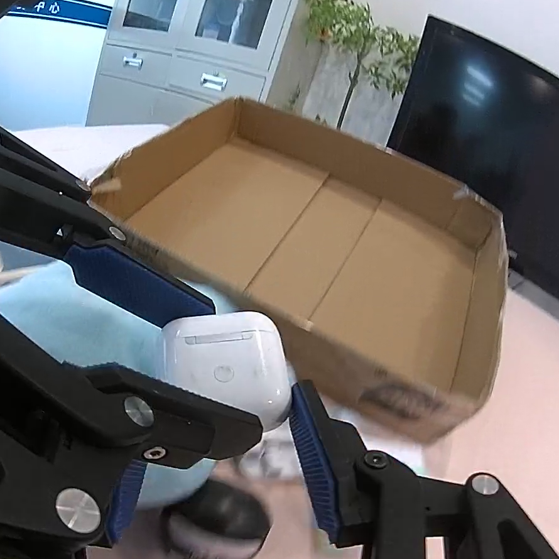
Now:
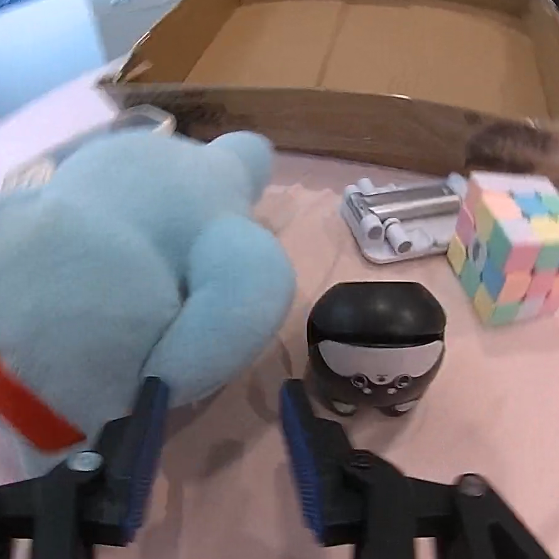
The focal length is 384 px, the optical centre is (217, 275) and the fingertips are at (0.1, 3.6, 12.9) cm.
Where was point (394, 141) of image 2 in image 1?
[302, 363]
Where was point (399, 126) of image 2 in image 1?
[313, 354]
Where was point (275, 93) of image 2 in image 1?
[206, 278]
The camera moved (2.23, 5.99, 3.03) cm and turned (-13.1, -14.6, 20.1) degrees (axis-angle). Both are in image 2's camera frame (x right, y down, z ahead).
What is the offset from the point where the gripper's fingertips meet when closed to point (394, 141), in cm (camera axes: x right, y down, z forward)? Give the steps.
Match in image 1: (302, 363)
Lens distortion: too large to triangulate
Estimated depth ~ 23.8 cm
Right of the camera ~ 12.5 cm
Down from the camera ~ -9.4 cm
From the fingertips = (right, down, depth) - fingertips = (12.5, -9.4, 23.8) - (0.1, 3.6, 12.9) = (12.4, -13.0, 10.9) cm
Would closing now pinch that exact spot? no
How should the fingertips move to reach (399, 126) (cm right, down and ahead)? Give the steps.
Match in image 1: (313, 354)
Lens distortion: too large to triangulate
Estimated depth ~ 22.3 cm
Right of the camera ~ 12.3 cm
Down from the camera ~ -10.0 cm
From the fingertips = (right, down, depth) - fingertips = (12.3, -10.0, 22.3) - (0.1, 3.6, 12.9) = (12.2, -13.6, 9.4) cm
Would closing now pinch that exact spot? no
